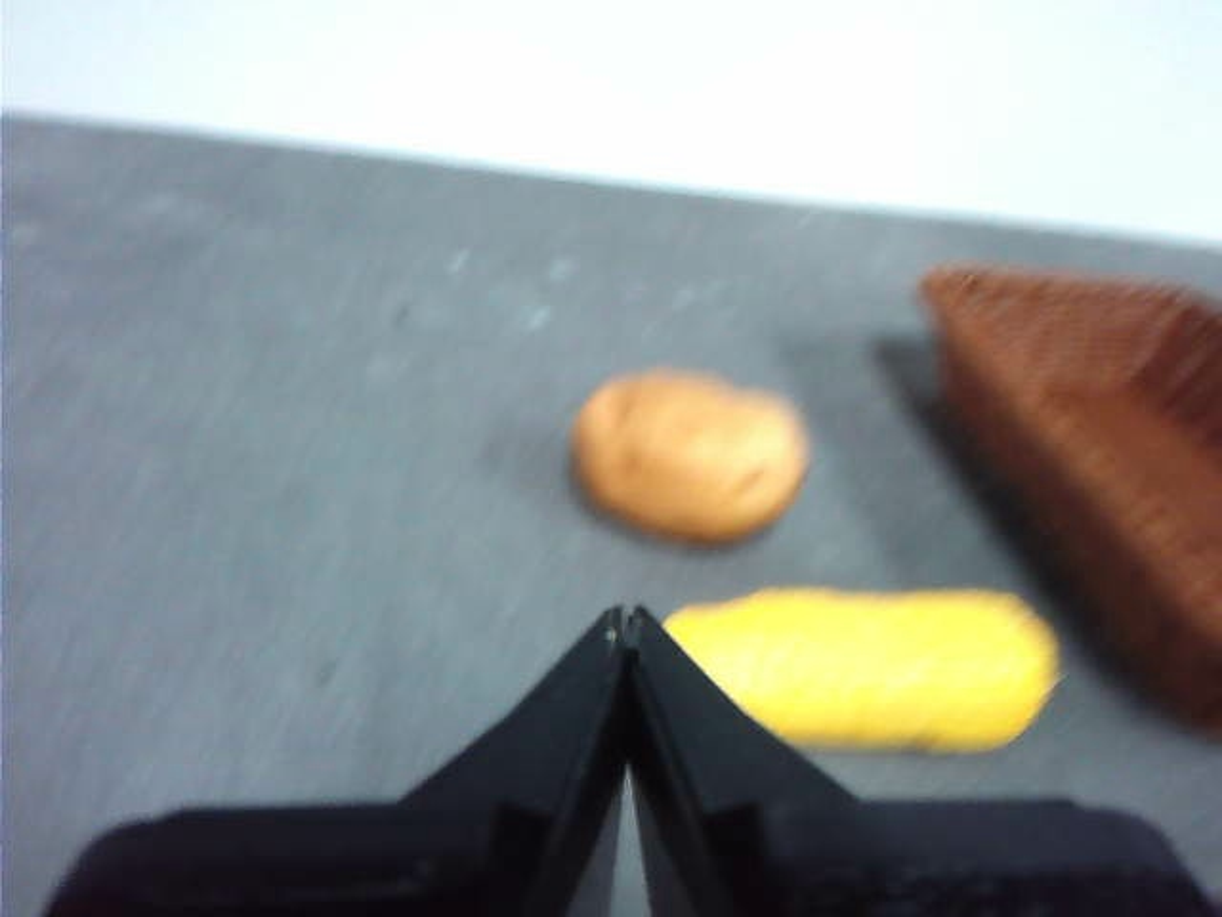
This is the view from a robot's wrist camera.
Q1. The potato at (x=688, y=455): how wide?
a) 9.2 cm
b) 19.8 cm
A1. a

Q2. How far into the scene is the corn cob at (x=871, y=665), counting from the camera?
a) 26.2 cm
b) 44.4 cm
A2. a

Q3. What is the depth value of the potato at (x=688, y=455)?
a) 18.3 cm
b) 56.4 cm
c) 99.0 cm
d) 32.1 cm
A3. d

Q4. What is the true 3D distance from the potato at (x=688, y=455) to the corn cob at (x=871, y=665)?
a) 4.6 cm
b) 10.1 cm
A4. b

